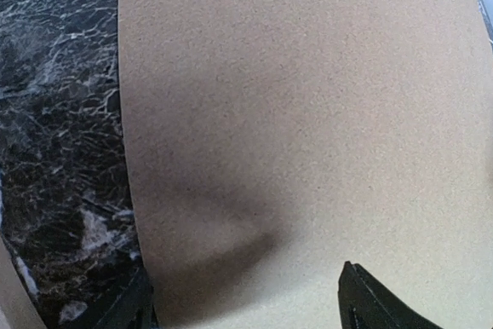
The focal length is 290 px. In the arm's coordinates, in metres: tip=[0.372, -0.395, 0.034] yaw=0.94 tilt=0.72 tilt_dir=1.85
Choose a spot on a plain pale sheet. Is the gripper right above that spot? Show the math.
Plain pale sheet: at (313, 117)
Spot straight below the gripper: (226, 269)
Error right in the picture ≈ 0.044 m
Error up in the picture ≈ 0.064 m
Picture right, in the arm's axes = (cos(yaw), sin(yaw)) = (cos(0.94), sin(0.94)) = (0.590, 0.808)
Picture up, in the arm's axes = (-sin(yaw), cos(yaw)) = (-0.808, 0.590)
Move = error right × picture right + error up × picture up = 0.044 × (0.590, 0.808) + 0.064 × (-0.808, 0.590) = (-0.026, 0.073) m
New position = tip + move = (0.372, -0.395) + (-0.026, 0.073) = (0.346, -0.322) m
Length of the move = √((-0.026)² + 0.073²) = 0.077 m
Lined up (within 0.02 m)? 0.077 ≥ 0.02, so no
